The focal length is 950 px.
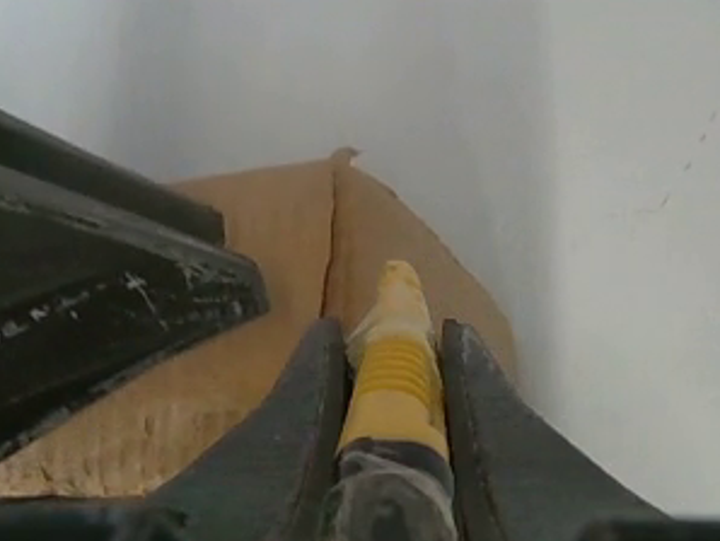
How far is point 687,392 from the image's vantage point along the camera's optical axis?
402mm

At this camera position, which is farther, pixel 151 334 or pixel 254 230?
pixel 254 230

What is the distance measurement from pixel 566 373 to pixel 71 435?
22.4 centimetres

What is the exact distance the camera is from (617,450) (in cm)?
40.5

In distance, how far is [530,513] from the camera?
7.8 cm

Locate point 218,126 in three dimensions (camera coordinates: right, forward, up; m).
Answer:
(-0.079, 0.530, 0.083)

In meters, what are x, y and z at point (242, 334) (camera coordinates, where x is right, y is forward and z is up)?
(-0.034, 0.277, -0.017)

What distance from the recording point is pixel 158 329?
0.219 metres

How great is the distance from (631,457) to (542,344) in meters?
0.064

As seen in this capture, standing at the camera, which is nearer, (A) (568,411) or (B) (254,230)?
(B) (254,230)

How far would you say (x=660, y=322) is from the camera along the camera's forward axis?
1.359 ft

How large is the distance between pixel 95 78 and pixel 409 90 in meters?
0.204

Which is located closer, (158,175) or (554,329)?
(554,329)

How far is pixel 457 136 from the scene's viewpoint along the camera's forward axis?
47.5 centimetres

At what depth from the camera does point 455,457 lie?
95 millimetres

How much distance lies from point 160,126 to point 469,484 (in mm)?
485

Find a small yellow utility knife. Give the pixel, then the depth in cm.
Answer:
(397,370), 11.4 cm

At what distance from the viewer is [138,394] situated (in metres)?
0.285
